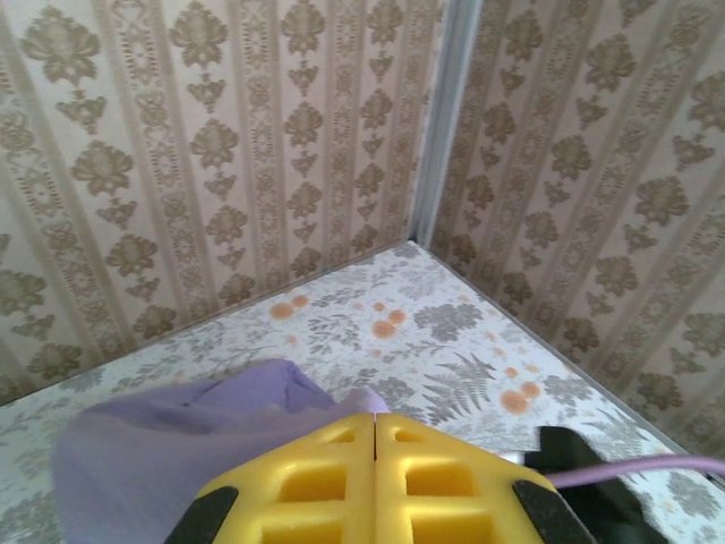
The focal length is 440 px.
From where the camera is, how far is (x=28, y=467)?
542 mm

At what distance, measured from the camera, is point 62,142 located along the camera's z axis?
0.490 metres

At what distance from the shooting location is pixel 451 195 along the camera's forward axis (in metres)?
0.898

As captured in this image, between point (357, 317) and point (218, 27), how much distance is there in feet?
1.573

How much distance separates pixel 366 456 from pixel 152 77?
22.29 inches

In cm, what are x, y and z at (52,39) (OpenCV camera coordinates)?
(-31.3, -23.3, 43.7)

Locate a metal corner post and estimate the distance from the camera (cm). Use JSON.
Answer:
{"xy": [436, 125], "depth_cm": 83.1}

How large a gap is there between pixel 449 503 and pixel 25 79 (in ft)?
1.864

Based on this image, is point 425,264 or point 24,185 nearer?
point 24,185

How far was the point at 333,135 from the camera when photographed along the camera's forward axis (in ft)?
2.360

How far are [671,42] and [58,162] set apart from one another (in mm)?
726

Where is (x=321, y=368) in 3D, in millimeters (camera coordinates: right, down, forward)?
(-71, 150, 691)

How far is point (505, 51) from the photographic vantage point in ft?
2.255

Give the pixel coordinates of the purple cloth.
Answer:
(158,442)

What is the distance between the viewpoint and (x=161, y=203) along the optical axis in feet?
1.979

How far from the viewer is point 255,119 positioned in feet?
2.028

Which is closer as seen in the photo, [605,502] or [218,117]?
[605,502]

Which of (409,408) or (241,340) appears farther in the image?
(241,340)

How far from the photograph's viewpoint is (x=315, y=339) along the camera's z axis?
2.410ft
